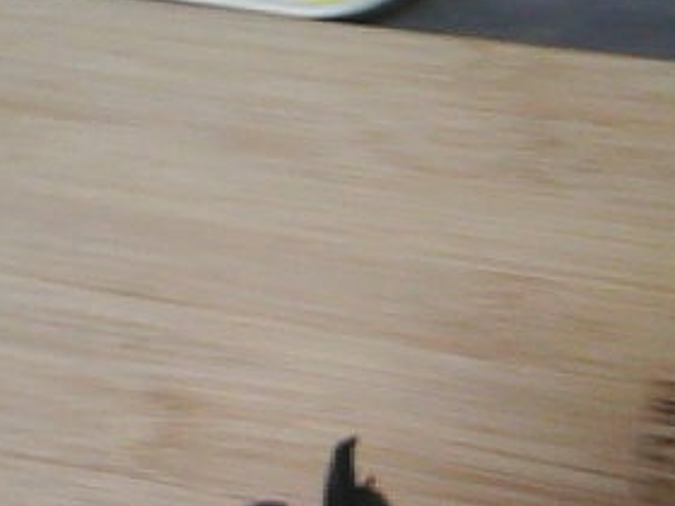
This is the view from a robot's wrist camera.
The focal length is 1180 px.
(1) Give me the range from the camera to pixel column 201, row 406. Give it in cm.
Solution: 29.3 centimetres.
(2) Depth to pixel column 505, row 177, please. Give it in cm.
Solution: 30.2 centimetres.
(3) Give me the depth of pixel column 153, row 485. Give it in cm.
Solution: 28.8 centimetres.
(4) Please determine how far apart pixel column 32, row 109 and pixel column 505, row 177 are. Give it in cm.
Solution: 13.0 centimetres.
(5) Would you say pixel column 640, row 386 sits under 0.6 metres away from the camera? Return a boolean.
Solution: True
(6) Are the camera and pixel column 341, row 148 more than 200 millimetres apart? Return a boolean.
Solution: True
